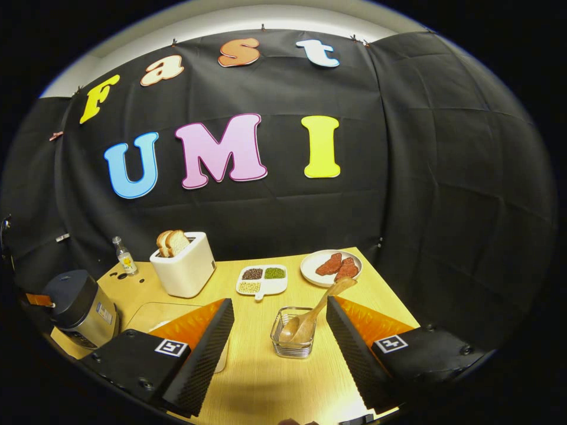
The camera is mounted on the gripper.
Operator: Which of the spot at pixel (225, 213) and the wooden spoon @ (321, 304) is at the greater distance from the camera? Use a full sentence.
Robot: Of the spot at pixel (225, 213) and the wooden spoon @ (321, 304), the more remote from the camera is the spot at pixel (225, 213).
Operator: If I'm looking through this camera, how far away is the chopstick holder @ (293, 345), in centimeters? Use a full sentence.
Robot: From the viewpoint of this photo, the chopstick holder @ (293, 345) is 24.5 cm away.
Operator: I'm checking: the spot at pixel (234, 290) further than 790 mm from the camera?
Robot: no
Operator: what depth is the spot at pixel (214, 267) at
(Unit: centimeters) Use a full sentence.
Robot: The camera is separated from the spot at pixel (214, 267) by 62.9 cm.
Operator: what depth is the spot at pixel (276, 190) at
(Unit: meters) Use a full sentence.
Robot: The distance from the camera to the spot at pixel (276, 190) is 0.761 m.
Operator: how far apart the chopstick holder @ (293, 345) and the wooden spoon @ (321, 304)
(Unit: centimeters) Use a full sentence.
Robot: The distance separating the chopstick holder @ (293, 345) and the wooden spoon @ (321, 304) is roughly 9.9 cm.
